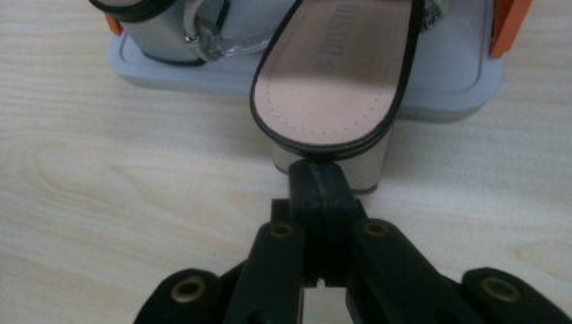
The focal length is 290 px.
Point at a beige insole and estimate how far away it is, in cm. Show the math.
Pixel: (327, 84)
Endpoints: (267, 58), (398, 78)
Size in the image = √((398 − 267)² + (78 − 58)²) = 133 px
Real size ≈ 4.8 cm
Depth = focal length × real size / size in the image = 290 × 4.8 / 133 = 10.5 cm
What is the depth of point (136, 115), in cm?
20.1
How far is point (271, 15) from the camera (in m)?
0.18
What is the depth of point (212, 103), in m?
0.19
